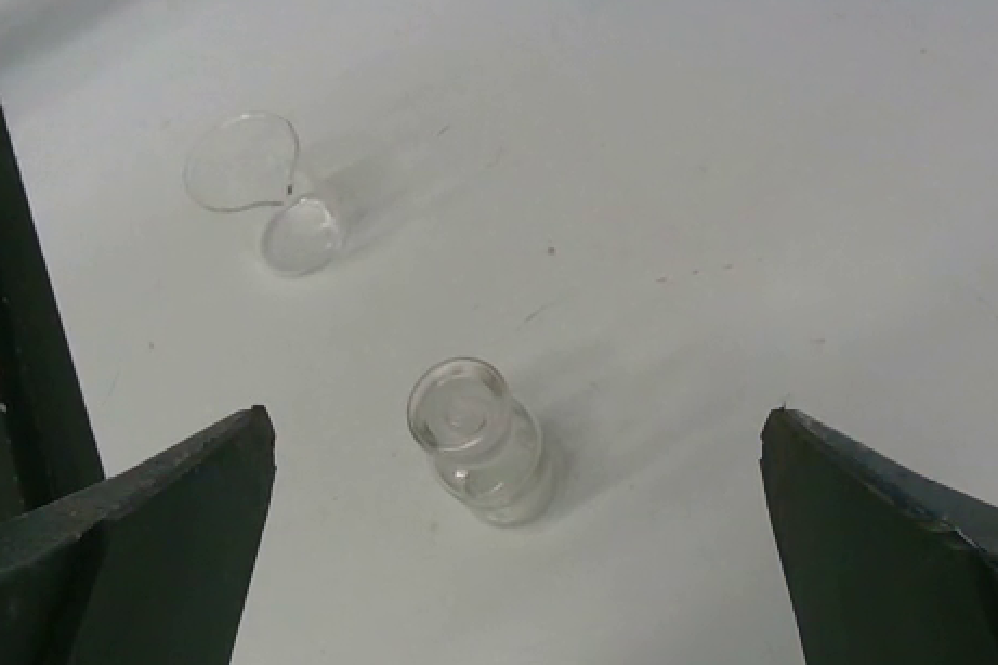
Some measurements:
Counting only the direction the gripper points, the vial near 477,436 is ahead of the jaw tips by 7.7 centimetres.
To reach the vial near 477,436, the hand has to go left.
